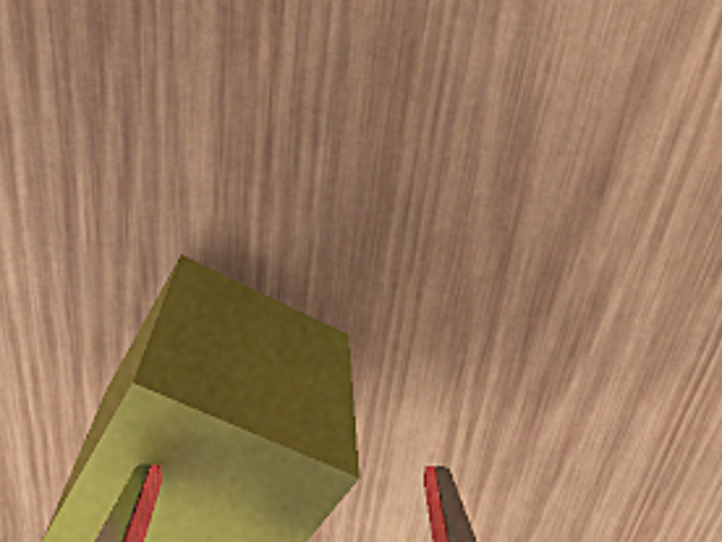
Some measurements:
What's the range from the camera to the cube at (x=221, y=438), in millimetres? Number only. 150
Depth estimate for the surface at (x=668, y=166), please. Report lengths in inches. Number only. 7.3
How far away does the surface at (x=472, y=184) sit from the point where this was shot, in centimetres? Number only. 18.5
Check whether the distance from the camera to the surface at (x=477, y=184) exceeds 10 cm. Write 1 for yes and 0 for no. 1
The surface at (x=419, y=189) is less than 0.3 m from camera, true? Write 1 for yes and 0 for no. 1
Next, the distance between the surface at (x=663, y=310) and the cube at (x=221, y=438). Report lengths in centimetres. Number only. 14.1
